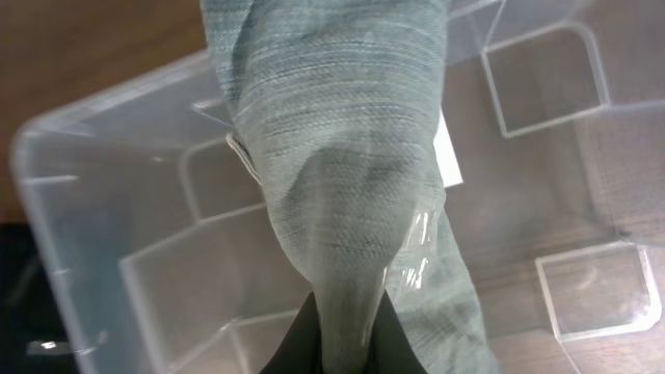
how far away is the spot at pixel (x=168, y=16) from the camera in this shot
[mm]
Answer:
Approximately 318 mm.
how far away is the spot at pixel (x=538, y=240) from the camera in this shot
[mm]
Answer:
Approximately 268 mm.
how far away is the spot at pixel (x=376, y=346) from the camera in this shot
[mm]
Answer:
Approximately 64 mm.
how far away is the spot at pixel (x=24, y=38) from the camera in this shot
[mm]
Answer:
Approximately 351 mm.
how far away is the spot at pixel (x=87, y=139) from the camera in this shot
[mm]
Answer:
Approximately 212 mm.
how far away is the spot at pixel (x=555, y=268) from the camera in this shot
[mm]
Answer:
Approximately 268 mm.
